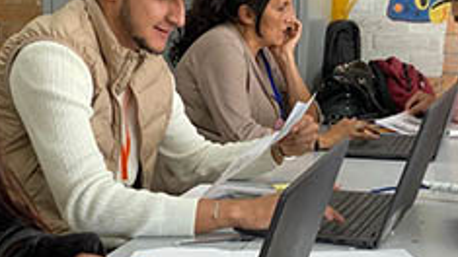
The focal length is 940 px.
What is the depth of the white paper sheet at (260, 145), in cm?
209.2
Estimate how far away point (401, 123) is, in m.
3.424
